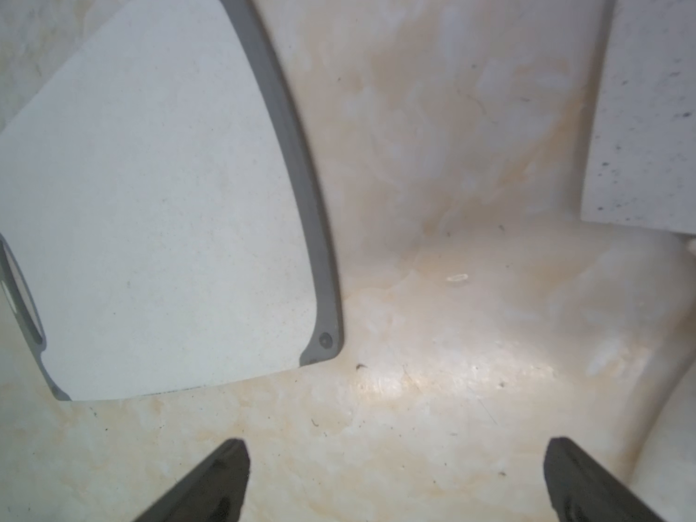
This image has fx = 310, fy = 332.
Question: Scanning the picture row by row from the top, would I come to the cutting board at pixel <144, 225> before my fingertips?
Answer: Yes.

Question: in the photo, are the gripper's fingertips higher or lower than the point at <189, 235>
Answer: Lower.

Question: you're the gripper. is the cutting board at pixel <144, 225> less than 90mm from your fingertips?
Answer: No.

